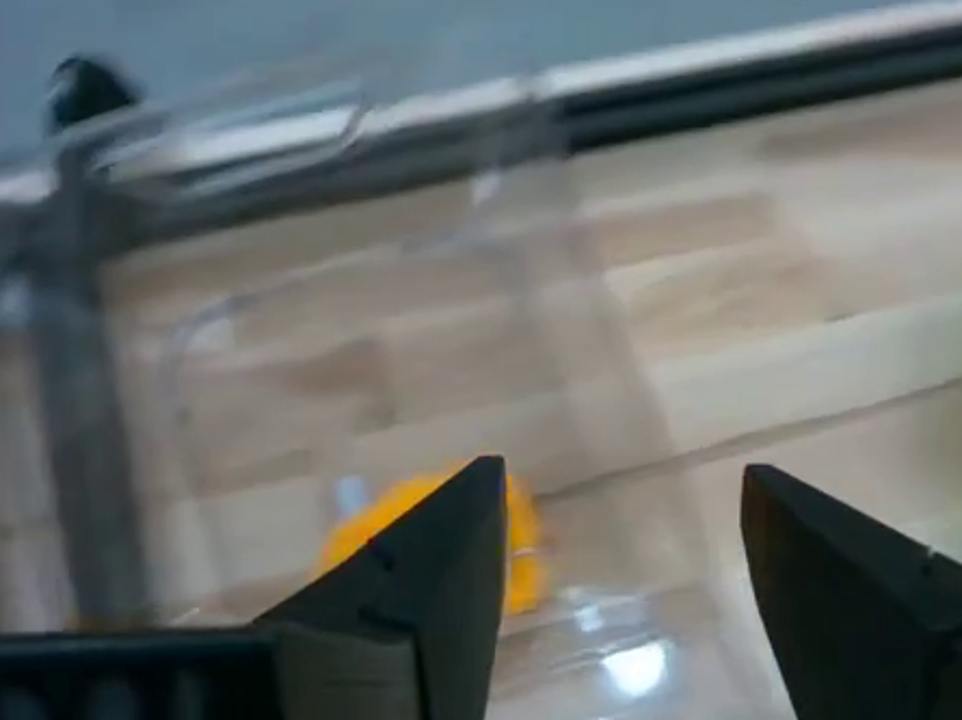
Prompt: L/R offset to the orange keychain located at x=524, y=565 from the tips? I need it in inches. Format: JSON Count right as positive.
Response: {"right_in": -1.1}

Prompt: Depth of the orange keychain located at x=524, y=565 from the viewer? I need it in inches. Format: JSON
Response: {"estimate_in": 10.7}

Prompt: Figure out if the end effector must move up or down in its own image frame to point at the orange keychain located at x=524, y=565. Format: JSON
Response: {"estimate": "down"}

